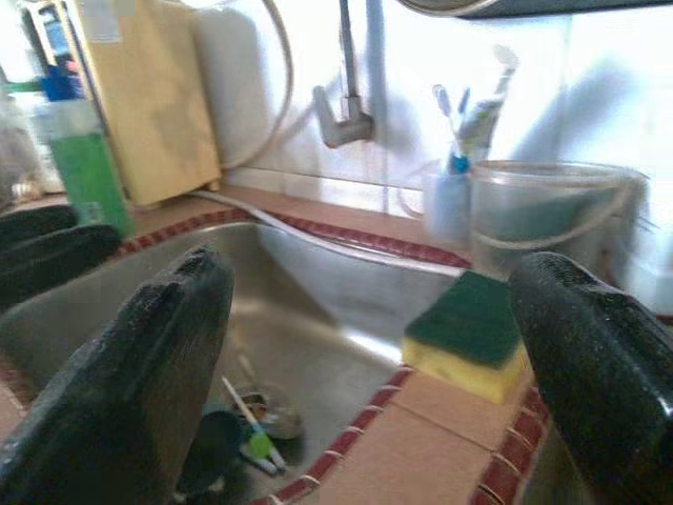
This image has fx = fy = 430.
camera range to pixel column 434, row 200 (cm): 42
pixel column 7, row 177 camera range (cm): 76
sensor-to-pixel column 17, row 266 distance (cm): 22
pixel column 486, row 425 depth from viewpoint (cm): 23
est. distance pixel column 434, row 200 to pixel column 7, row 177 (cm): 78
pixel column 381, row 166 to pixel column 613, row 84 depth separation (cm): 18
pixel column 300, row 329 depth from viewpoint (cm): 58
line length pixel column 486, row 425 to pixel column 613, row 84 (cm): 30
